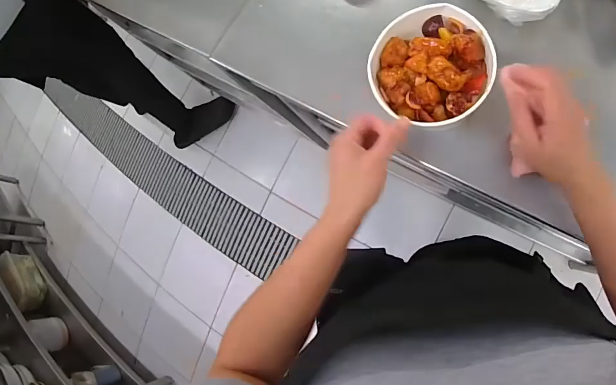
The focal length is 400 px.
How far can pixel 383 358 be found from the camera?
0.762ft

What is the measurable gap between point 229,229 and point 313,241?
1.201m

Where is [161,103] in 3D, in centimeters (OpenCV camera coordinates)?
(-62.3, -34.1, 155.2)

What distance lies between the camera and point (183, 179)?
1668 millimetres

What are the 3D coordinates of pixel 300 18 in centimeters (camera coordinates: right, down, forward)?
(-2.1, -25.0, 54.6)

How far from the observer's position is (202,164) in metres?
1.620

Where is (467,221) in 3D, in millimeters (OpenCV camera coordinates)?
(521, 102, 1241)

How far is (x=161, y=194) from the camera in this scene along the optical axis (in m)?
1.680

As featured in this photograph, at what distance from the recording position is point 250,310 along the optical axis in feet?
1.231

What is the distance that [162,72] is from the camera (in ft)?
5.464

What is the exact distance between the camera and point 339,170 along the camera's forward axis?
1.261ft

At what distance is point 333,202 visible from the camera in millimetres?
381

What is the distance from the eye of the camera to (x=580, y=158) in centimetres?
28.5

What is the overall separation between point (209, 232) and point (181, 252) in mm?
159
